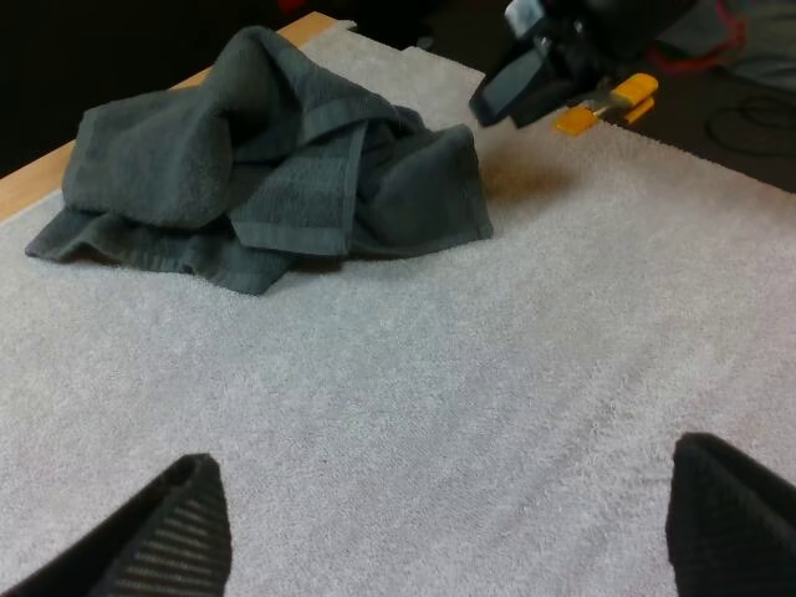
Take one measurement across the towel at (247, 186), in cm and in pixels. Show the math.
True span ≈ 16.9 cm
Opposite edges: (217, 59), (271, 285)
Span in pixels = √((271 - 217)² + (285 - 59)²) = 232 px
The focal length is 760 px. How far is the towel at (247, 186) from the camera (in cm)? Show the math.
Distance = focal length · true span / span in pixels = 760 · 16.9 / 232 = 55.4 cm
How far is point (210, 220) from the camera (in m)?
0.538
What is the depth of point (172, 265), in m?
0.546
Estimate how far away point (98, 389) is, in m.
0.475
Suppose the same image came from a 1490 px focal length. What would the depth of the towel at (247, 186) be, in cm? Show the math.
Distance = focal length · true span / span in pixels = 1490 · 16.9 / 232 = 108.5 cm
